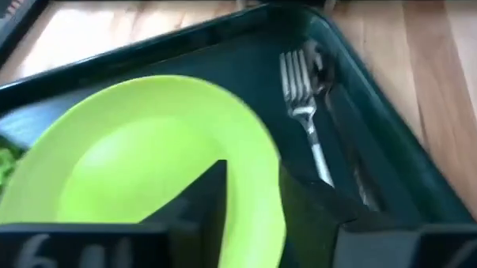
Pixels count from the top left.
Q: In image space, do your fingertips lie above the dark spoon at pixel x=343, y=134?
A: no
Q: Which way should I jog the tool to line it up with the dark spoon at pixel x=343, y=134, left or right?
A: right
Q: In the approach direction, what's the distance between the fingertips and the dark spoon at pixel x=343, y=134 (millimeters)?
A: 112
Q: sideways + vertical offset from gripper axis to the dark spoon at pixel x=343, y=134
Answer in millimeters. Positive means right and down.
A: 87, 26
